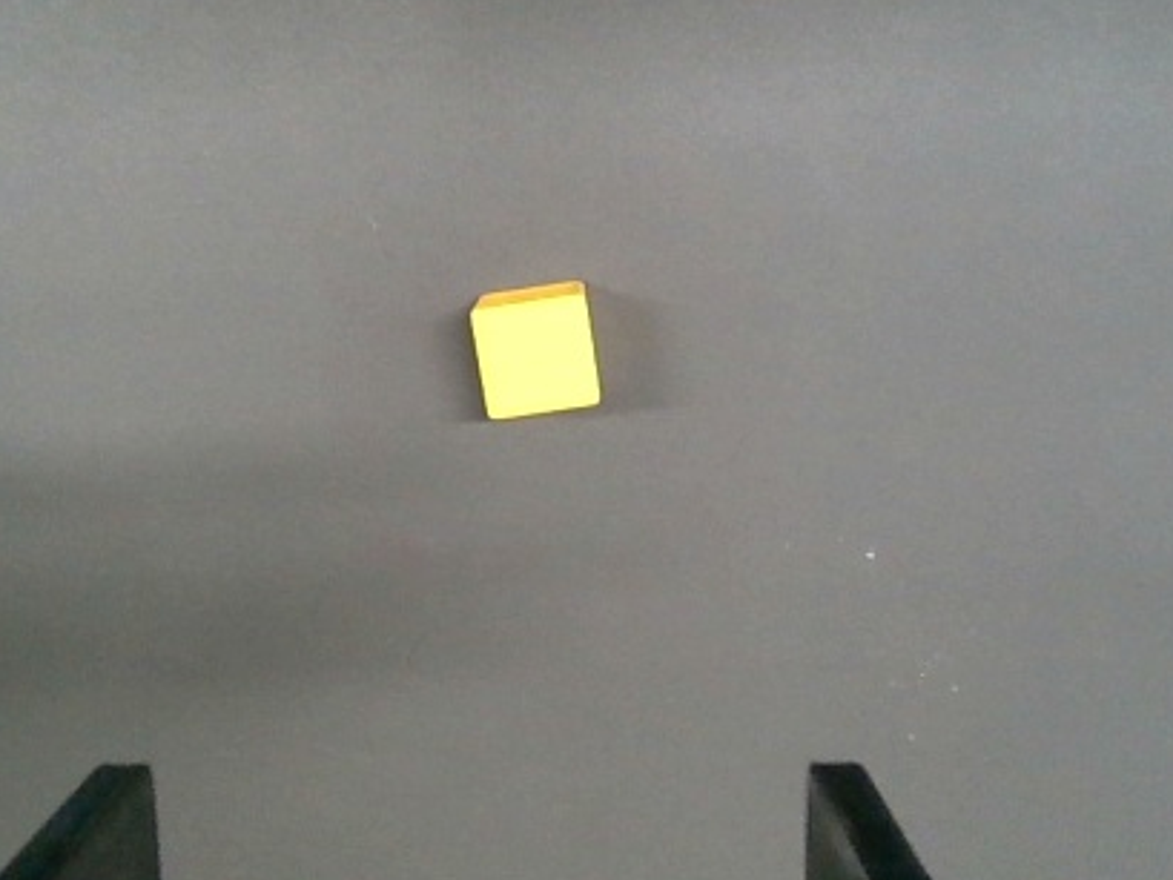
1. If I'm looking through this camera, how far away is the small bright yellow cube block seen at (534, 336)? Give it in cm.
It's roughly 48.3 centimeters from the lens.
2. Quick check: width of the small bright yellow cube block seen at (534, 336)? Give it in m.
roughly 0.051 meters
